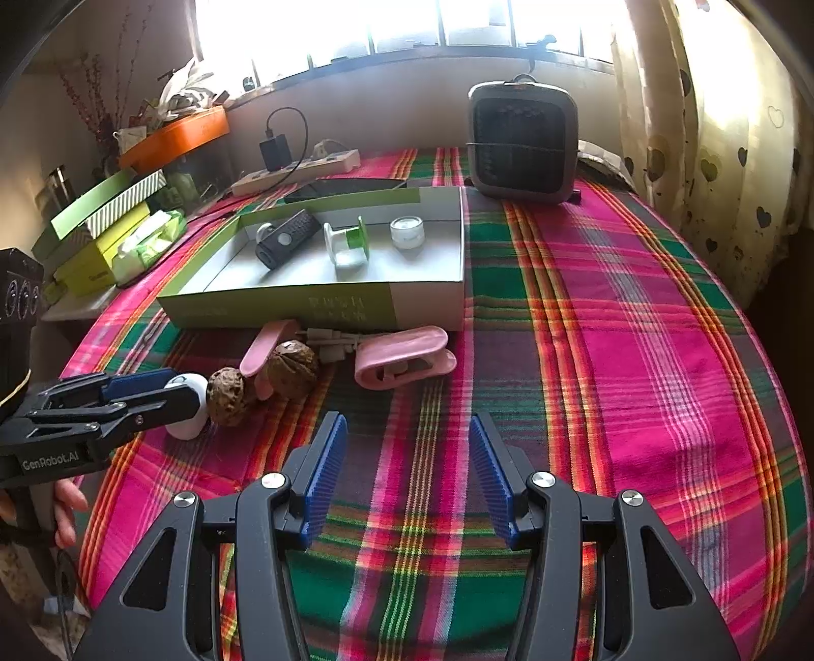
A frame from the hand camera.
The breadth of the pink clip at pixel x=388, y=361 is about 1.0in.
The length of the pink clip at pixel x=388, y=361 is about 1.7in.
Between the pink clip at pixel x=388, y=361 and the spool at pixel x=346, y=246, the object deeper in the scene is the spool.
